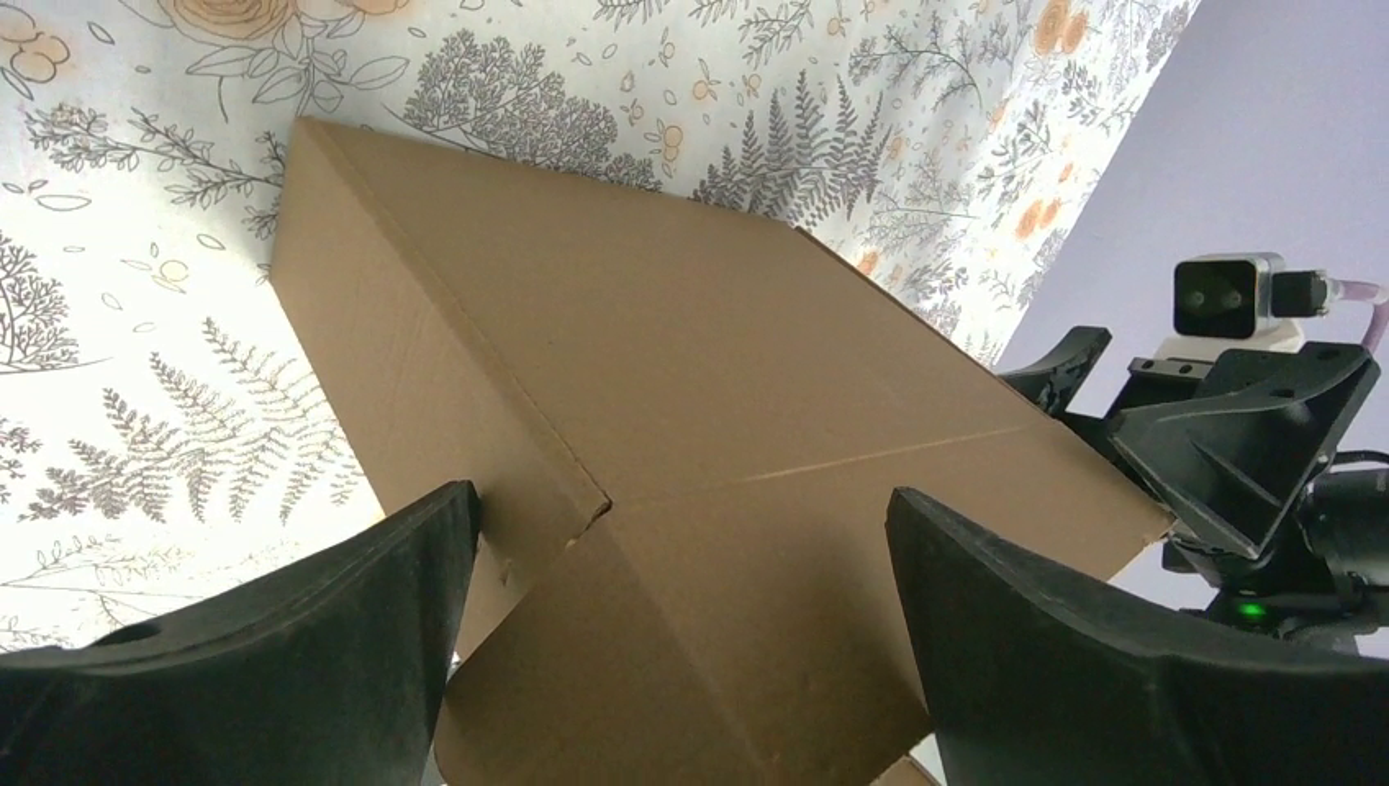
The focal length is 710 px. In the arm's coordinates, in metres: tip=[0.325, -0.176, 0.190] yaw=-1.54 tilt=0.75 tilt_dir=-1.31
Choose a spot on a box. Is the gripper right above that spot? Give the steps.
Box: at (595, 344)
Going straight down, the gripper lands at: (687, 489)
Error right in the picture: about 0.009 m, after correcting for the viewing angle (in raw pixels, the point is left of the landing spot)
Error up in the picture: about 0.008 m
Picture right, in the arm's axes = (cos(yaw), sin(yaw)) = (cos(-1.54), sin(-1.54)) = (0.031, -1.000)
Picture up, in the arm's axes = (-sin(yaw), cos(yaw)) = (1.000, 0.031)
Move = error right * picture right + error up * picture up = 0.009 * (0.031, -1.000) + 0.008 * (1.000, 0.031) = (0.008, -0.009) m
Goal = tip + move = (0.325, -0.176) + (0.008, -0.009) = (0.333, -0.185) m
Distance to move = sqrt(0.008^2 + (-0.009)^2) = 0.012 m
Lined up (within 0.02 m)? 0.012 < 0.02, so yes
